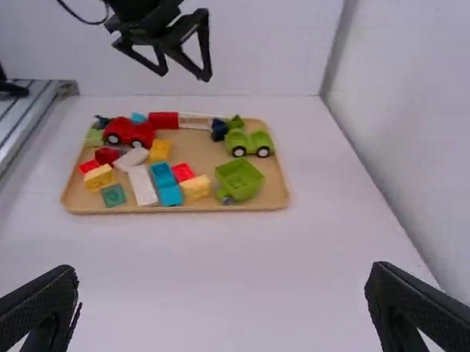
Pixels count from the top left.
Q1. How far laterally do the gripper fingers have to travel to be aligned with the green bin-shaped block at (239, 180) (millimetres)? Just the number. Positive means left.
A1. -27

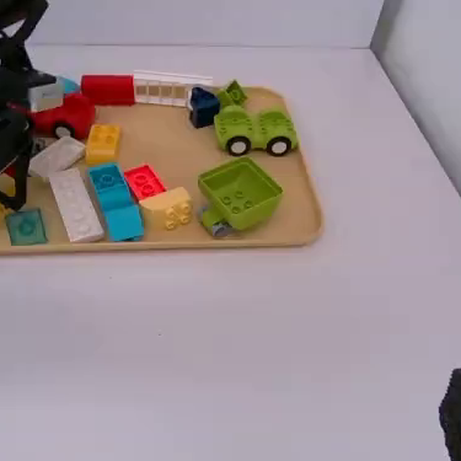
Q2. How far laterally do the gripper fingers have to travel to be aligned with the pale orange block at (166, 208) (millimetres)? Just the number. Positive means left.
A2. 48

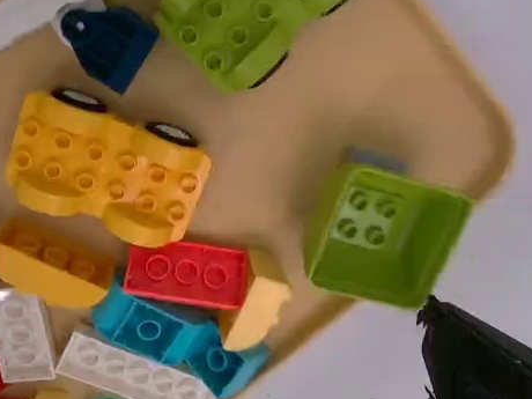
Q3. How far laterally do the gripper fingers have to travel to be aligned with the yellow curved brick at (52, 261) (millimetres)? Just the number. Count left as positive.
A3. 79

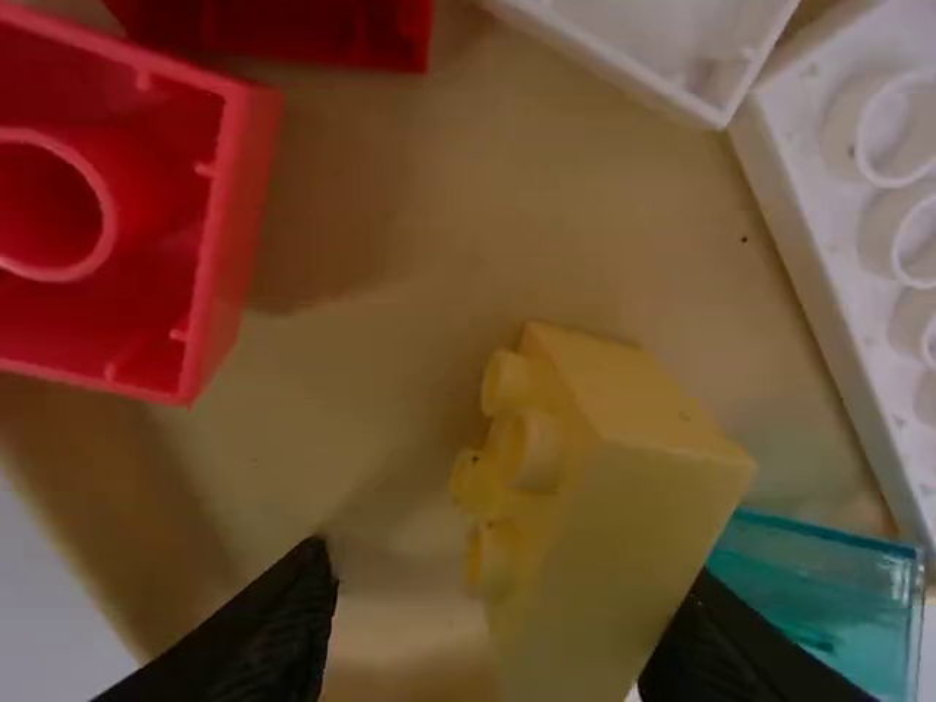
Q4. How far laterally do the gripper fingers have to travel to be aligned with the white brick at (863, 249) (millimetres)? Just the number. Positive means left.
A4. -48

